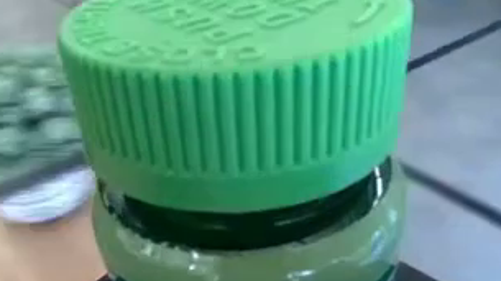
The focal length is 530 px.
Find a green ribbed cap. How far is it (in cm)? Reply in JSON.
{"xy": [237, 59], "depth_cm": 5.3}
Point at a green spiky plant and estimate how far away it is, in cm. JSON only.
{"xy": [7, 125], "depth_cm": 39.9}
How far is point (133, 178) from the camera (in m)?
0.061
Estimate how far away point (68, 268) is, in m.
0.427
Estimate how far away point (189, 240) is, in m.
0.065
